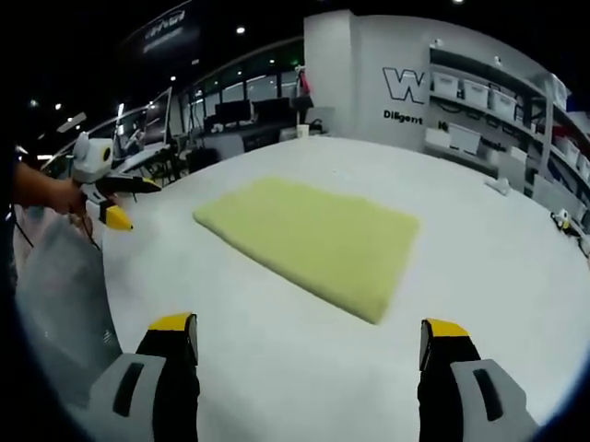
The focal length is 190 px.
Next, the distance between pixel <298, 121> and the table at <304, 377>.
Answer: 280.6 cm
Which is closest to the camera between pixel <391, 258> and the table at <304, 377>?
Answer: The table at <304, 377>
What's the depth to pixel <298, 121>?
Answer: 240.2 cm
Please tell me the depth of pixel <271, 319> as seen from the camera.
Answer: 17.7 cm
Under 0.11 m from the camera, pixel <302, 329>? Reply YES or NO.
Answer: NO
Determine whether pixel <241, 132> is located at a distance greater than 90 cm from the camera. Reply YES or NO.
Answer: YES
